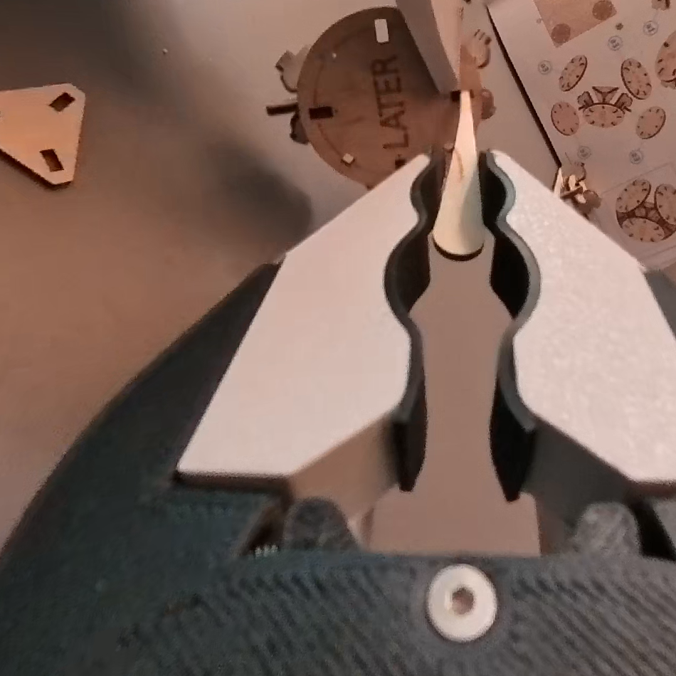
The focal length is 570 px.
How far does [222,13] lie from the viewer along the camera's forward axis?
0.20m

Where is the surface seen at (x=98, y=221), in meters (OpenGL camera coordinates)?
(-0.061, 0.033, -0.166)

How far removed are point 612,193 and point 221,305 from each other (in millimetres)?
270

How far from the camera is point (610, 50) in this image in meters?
0.26

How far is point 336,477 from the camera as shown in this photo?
0.239ft

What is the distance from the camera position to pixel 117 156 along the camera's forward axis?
171 millimetres

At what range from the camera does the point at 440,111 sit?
0.15m

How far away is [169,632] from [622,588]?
3.9 centimetres

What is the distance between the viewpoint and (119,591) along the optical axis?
6.7cm

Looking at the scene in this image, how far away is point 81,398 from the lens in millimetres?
159

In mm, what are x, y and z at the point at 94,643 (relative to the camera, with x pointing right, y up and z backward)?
(-20, -25, -64)

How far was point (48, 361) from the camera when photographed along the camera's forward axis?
0.513 feet

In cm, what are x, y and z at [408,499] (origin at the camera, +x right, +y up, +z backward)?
(2.6, -5.0, -20.4)

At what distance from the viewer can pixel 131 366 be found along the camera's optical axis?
166mm
